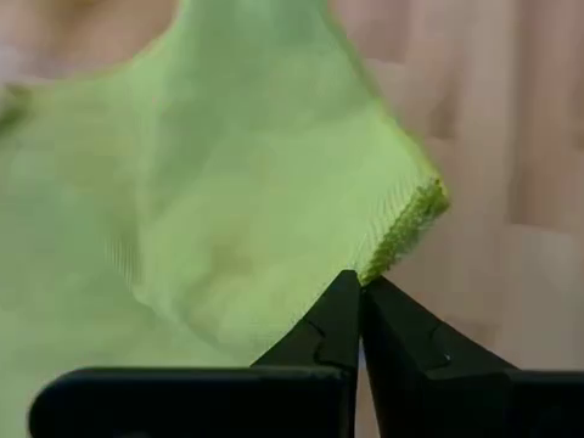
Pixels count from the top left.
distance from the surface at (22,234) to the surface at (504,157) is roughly 13.4 in
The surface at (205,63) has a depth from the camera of 11.1 in.
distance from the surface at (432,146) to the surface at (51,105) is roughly 11.4 in
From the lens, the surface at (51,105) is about 12.5 in away.
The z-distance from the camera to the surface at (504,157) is 10.7 in.
